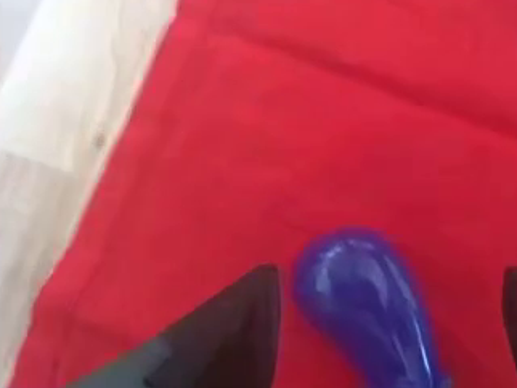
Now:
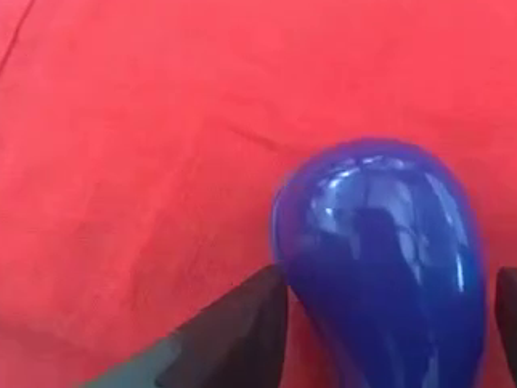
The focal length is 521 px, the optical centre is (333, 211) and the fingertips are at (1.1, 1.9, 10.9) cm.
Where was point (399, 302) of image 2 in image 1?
[376, 326]
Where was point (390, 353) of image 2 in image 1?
[376, 353]
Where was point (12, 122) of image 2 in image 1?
[141, 216]
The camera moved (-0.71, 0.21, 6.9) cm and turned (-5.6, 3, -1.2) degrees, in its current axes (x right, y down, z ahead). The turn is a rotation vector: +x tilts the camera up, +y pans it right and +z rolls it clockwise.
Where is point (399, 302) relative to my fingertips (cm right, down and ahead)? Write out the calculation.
In image 1: (376, 326)
Lens distortion: small
With the camera's turn undone = (376, 326) rotated by (5.6, -3, 1.2) degrees = (346, 274)
Disparity in x = 346 - 399 = -53 px
Pixels from centre = 346 - 333 = 13 px
Depth = (focal length * move right - pixels from centre * move ahead) / disparity = (521 * (-0.71) - 13 * 6.9) / (-53) = (-369.91 - 89.7) / (-53) = -459.61 / (-53) = 8.7 cm
Right of the camera = (x - centre x) * depth / focal length = (399 - 333) * 8.7 / 521 = 1.1 cm
Down from the camera = (y - centre y) * depth / focal length = (302 - 211) * 8.7 / 521 = 1.5 cm
Offset = (right, down, depth) - fingertips = (1.1, 1.5, 8.7) - (1.1, 1.9, 10.9) = (0.0, -0.4, -2.2) cm
Between the fingers? maybe
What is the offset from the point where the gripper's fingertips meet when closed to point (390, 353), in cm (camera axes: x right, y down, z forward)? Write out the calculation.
In image 1: (376, 353)
Lens distortion: small
With the camera's turn undone = (376, 353) rotated by (5.6, -3, 1.2) degrees = (346, 300)
Disparity in y = 300 - 353 = -53 px
Pixels from centre = 300 - 211 = 89 px
Depth = (focal length * move down - pixels from centre * move ahead) / disparity = (521 * 0.21 - 89 * 6.9) / (-53) = (109.41 - 614.1) / (-53) = -504.69 / (-53) = 9.5 cm
Right of the camera = (x - centre x) * depth / focal length = (390 - 333) * 9.5 / 521 = 1.0 cm
Down from the camera = (y - centre y) * depth / focal length = (353 - 211) * 9.5 / 521 = 2.6 cm
Offset = (right, down, depth) - fingertips = (1.0, 2.6, 9.5) - (1.1, 1.9, 10.9) = (-0.1, 0.7, -1.4) cm
Between the fingers? yes
